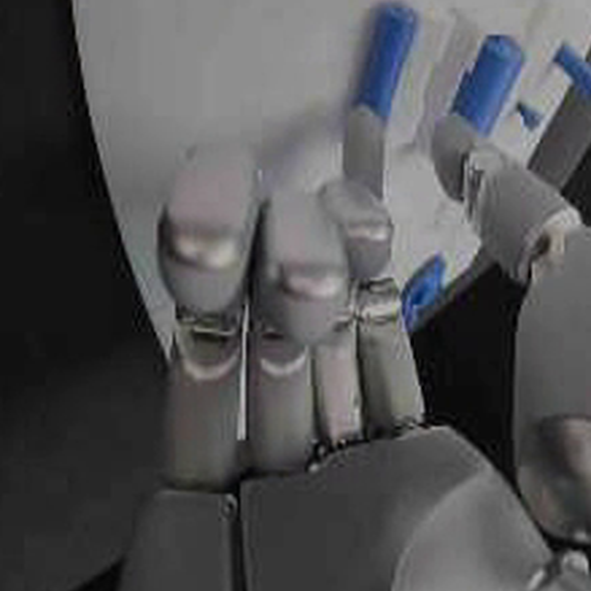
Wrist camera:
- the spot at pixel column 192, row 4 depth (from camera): 0.09 m
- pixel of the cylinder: column 487, row 82
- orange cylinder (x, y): not in this picture
